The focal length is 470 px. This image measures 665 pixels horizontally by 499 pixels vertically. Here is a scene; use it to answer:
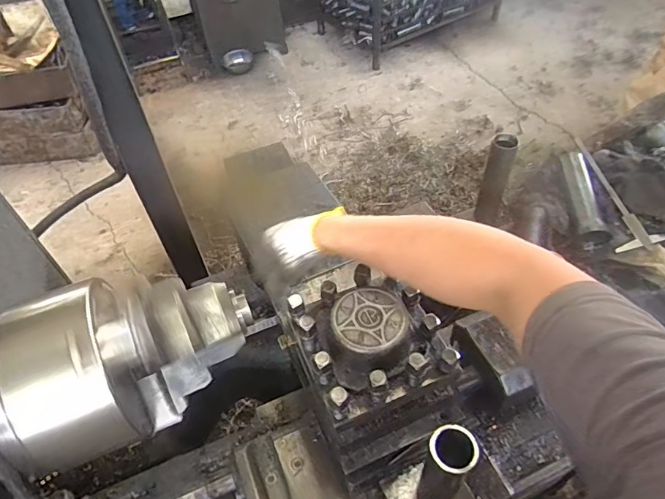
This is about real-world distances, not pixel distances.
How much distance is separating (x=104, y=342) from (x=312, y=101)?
2282 mm

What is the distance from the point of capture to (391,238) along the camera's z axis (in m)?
0.464

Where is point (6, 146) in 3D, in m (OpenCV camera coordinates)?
(-1.613, -0.508, 2.310)

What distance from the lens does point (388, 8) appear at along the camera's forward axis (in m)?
2.496

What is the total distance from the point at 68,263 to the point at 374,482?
1.794 m

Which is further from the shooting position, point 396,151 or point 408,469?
point 396,151

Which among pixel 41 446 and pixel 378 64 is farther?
pixel 378 64

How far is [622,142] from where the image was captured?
35.00 inches

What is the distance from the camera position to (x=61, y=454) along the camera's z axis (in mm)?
488

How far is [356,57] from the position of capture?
2.754 meters

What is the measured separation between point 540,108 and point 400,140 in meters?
0.839

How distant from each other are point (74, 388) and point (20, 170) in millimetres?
2367

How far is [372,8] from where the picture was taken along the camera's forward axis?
2.523m

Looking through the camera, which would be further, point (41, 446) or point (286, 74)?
point (286, 74)

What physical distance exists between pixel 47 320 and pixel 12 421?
101mm

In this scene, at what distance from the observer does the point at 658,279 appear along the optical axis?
30.07 inches

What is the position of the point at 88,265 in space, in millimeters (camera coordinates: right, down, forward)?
(-1010, 68, 1930)

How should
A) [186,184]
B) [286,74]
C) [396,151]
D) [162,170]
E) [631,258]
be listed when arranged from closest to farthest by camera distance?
[631,258]
[162,170]
[396,151]
[186,184]
[286,74]

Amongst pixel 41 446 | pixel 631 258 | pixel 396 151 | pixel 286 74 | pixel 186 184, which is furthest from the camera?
pixel 286 74

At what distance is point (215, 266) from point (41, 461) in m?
1.443

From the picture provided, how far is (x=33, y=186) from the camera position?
2.279 meters

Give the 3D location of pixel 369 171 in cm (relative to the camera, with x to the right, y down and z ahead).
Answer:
(17.1, -36.5, 218.4)

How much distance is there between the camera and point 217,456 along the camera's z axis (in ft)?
2.148
